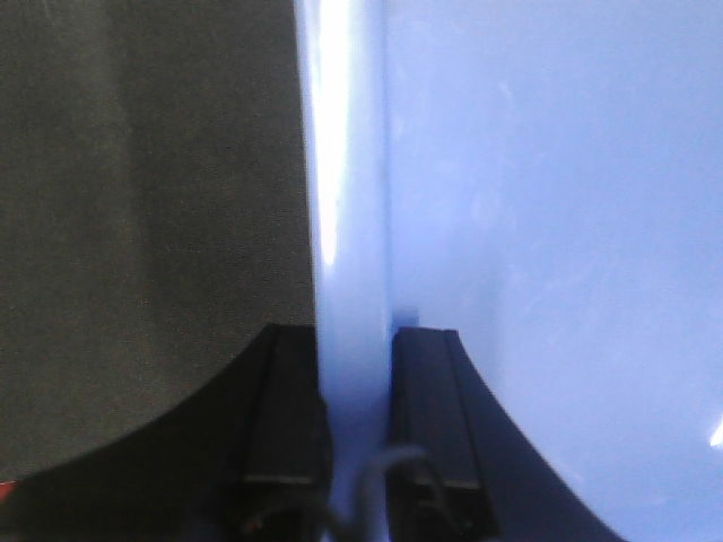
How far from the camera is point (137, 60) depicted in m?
0.315

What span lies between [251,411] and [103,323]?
0.246 metres

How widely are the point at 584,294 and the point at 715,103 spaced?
58mm

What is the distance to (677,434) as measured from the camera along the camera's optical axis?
16.7 cm

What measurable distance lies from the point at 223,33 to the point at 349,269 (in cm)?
27.8

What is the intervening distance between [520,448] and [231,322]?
0.252 metres

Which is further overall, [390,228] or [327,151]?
[390,228]

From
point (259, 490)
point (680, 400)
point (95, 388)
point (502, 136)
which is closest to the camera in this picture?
point (259, 490)

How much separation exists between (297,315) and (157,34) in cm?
17.9

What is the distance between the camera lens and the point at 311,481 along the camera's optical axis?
0.073 m

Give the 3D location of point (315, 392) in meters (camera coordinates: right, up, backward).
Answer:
(-0.005, -0.023, -0.090)

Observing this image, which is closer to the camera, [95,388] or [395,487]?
[395,487]

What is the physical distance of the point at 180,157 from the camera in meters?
0.314

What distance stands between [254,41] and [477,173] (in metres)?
0.236

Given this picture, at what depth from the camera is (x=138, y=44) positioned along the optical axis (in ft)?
1.039

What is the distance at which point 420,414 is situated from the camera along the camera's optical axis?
8.1 centimetres

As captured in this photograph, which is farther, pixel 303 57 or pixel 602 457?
pixel 602 457

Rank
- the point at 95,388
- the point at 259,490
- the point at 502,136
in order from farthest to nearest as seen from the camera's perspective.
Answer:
the point at 95,388
the point at 502,136
the point at 259,490

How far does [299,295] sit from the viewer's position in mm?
322

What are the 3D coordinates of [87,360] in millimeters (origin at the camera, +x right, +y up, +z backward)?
(-136, -60, -292)

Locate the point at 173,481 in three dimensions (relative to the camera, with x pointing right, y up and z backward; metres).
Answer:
(-0.019, -0.026, -0.062)

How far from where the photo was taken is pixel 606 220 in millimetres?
149

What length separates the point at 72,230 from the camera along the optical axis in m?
0.297
